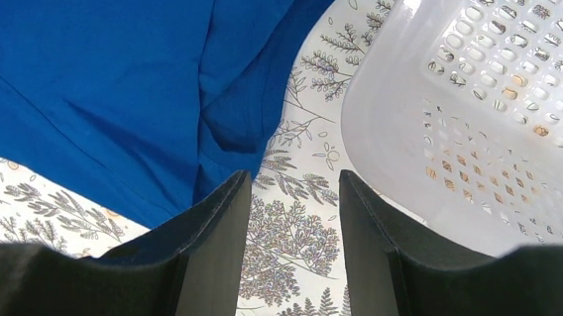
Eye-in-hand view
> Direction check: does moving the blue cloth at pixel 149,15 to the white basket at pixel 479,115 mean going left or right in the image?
right
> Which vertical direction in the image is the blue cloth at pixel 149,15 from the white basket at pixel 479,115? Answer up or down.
up
